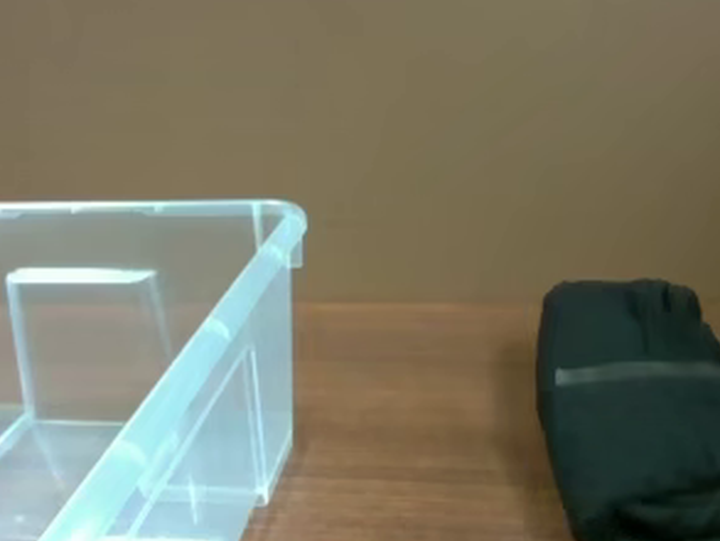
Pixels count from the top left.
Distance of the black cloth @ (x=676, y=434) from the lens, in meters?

0.354 meters from the camera.

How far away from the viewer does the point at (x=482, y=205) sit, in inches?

23.2 inches.

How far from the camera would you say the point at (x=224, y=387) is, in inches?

Roughly 12.3 inches from the viewpoint.

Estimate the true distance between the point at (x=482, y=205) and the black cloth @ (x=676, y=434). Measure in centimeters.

roughly 27.0 centimeters

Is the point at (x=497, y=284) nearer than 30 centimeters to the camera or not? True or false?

false

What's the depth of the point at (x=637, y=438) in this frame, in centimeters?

Estimated at 35.8 centimeters.

